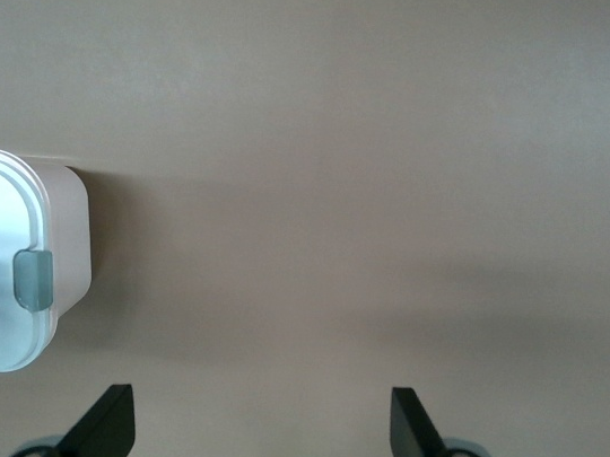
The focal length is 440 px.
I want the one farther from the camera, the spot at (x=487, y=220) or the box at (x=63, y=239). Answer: The spot at (x=487, y=220).
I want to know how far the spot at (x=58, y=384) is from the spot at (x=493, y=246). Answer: 664 mm.
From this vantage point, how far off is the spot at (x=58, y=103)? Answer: 567 mm.
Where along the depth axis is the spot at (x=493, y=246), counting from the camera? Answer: 585 mm.
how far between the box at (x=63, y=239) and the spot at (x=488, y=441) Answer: 644 mm.
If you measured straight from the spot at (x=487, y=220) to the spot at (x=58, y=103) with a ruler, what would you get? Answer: 584 mm.
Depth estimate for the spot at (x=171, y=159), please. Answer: 577 mm.
